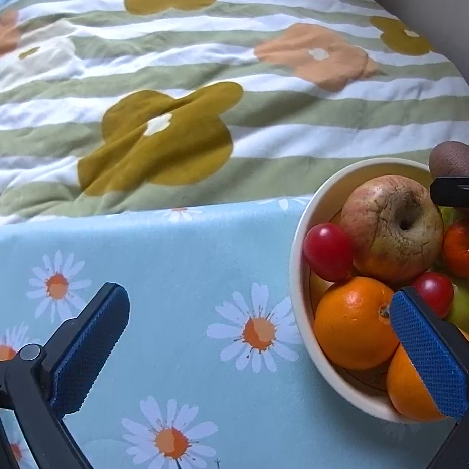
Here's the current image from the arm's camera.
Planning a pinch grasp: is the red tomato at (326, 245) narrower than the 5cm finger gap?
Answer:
Yes.
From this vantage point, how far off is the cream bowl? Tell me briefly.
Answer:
Around 15.8cm.
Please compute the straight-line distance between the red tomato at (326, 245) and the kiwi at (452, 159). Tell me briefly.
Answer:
Estimated: 10.3cm.
